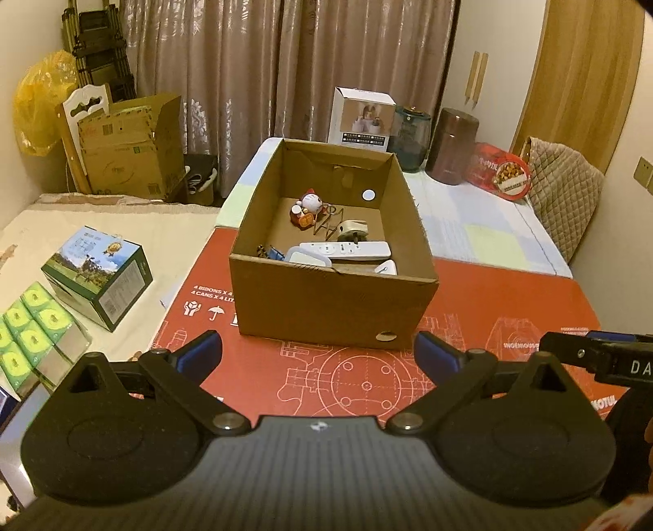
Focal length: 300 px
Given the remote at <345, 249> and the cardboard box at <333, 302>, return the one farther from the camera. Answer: The remote.
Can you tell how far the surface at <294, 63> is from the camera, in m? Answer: 1.317 meters.
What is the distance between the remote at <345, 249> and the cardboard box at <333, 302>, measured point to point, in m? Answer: 0.188 meters.
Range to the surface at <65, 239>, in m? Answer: 0.845 meters.
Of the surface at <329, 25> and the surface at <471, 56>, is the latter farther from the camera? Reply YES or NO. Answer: NO.
